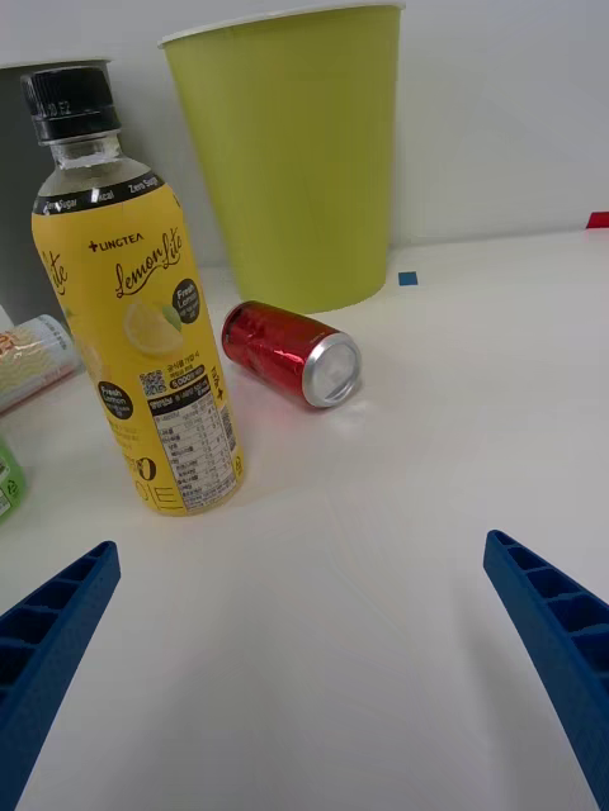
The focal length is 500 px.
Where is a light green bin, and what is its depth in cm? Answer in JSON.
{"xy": [294, 152], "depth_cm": 39.0}
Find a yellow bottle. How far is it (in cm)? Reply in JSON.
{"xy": [133, 306], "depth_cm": 20.4}
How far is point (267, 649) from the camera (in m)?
0.206
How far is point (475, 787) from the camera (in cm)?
15.8
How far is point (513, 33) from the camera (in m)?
0.479
